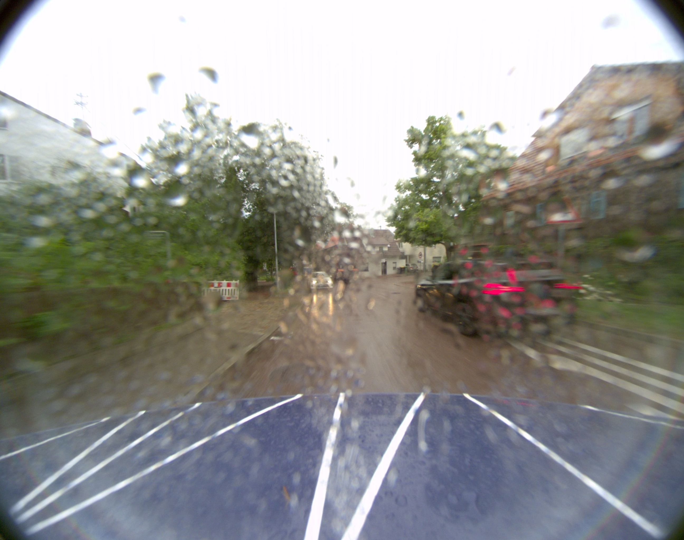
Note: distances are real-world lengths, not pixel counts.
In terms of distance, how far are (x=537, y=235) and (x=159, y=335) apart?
16120 millimetres

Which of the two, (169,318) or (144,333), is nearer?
(144,333)

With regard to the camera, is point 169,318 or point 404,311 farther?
point 404,311

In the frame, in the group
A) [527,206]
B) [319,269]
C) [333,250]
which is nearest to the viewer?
[527,206]

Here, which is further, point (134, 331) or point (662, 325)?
point (662, 325)

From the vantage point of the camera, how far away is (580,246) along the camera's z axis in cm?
1031

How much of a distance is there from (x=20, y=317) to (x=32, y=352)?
0.43 meters

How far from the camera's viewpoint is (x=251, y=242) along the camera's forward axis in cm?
1719

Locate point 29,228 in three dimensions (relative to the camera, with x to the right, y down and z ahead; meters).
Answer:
(-12.52, -1.76, 9.57)

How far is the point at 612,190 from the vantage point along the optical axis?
954cm

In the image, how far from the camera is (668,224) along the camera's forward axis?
8148 mm

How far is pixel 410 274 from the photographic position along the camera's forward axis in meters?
35.5

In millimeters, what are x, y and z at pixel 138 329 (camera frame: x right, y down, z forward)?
(-3768, 1046, 4416)

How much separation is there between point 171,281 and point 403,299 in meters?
9.72

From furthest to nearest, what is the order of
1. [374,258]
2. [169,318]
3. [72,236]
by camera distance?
[374,258] → [72,236] → [169,318]

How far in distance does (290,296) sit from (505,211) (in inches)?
537

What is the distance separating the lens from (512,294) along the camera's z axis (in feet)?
12.9

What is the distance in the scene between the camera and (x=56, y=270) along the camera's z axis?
342cm

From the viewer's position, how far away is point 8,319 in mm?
2723

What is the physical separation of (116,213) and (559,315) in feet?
50.5

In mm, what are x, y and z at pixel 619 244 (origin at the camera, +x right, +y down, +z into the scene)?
(10462, -1071, 9110)

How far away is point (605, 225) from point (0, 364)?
16285 mm

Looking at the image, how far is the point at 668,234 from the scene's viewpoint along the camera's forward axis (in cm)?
815
